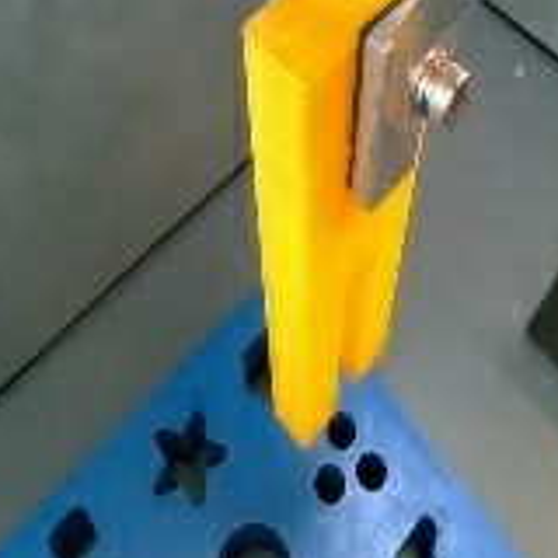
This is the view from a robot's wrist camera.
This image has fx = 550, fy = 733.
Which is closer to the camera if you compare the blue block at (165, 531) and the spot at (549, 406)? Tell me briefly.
The blue block at (165, 531).

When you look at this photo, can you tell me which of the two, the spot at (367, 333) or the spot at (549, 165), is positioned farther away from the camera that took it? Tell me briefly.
The spot at (549, 165) sits farther back.

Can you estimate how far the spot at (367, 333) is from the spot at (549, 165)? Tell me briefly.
It comes to 36.2 cm.

